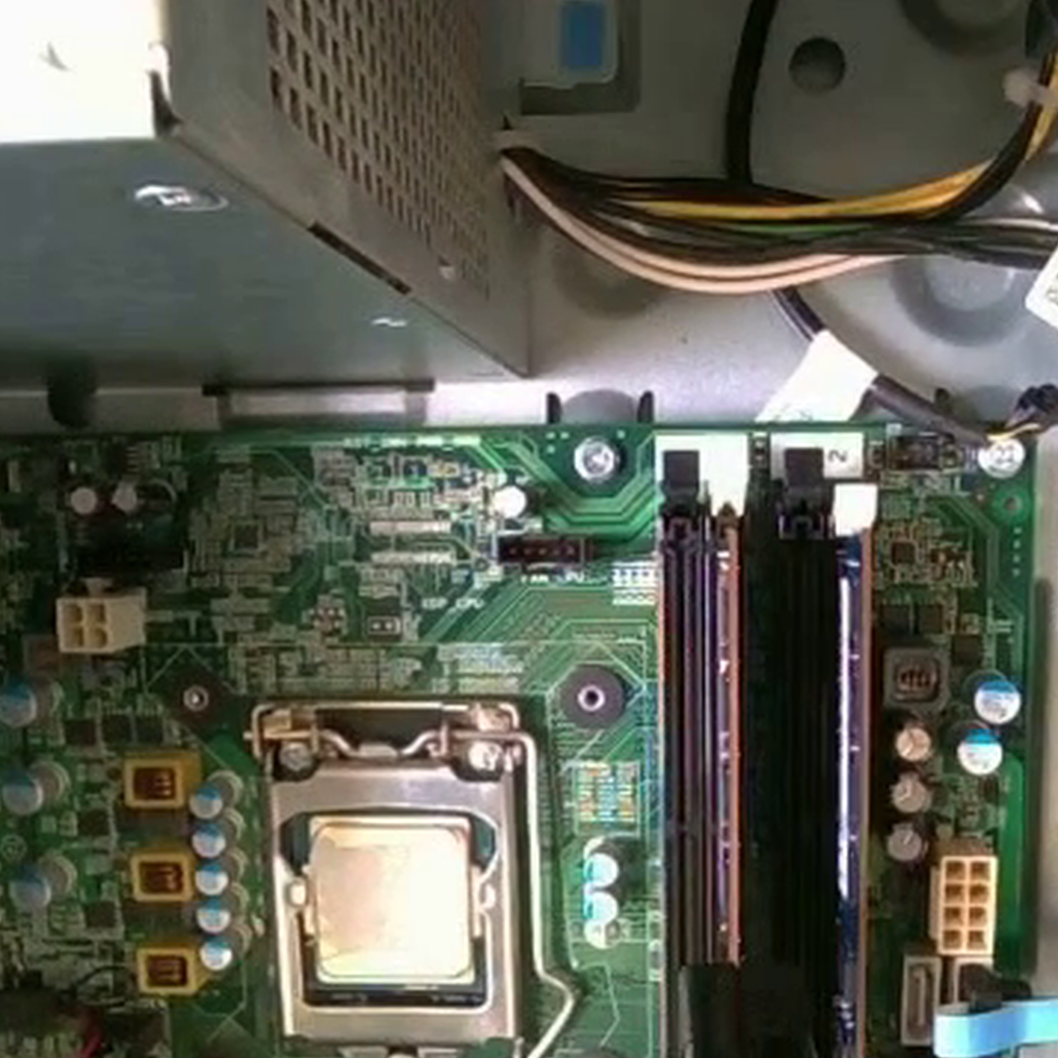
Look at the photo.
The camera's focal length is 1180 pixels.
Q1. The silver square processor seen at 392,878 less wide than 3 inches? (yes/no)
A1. yes

